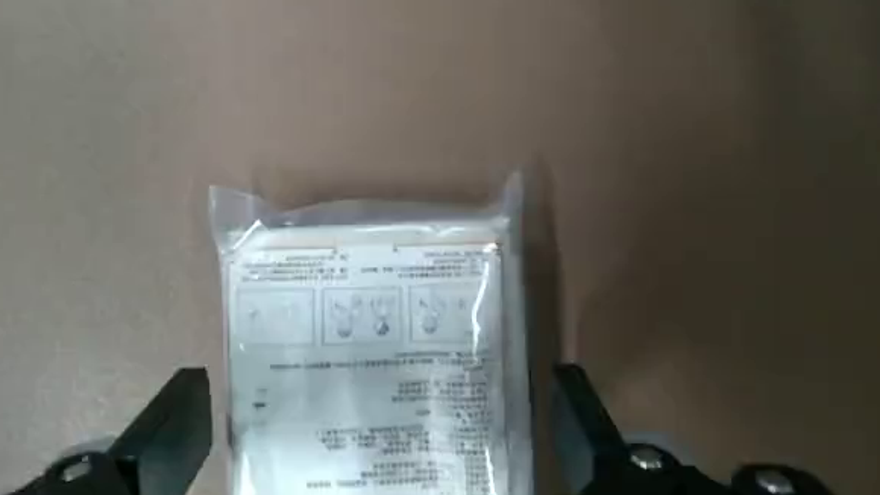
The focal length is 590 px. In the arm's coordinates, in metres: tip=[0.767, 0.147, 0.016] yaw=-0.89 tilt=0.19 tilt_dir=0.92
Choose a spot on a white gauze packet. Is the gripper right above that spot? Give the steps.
White gauze packet: at (369, 392)
Going straight down, the gripper lands at: (385, 372)
Offset right in the picture ≈ -0.003 m
Offset up in the picture ≈ 0.000 m
Picture right, in the arm's axes = (cos(yaw), sin(yaw)) = (cos(-0.89), sin(-0.89)) = (0.629, -0.777)
Picture up, in the arm's axes = (-sin(yaw), cos(yaw)) = (0.777, 0.629)
Move = offset right * picture right + offset up * picture up = -0.003 * (0.629, -0.777) + 0.000 * (0.777, 0.629) = (-0.002, 0.002) m
Goal = tip + move = (0.767, 0.147) + (-0.002, 0.002) = (0.765, 0.149) m
Length of the move = sqrt((-0.002)^2 + 0.002^2) = 0.003 m
Lined up (within 0.02 m)? 0.003 < 0.02, so yes
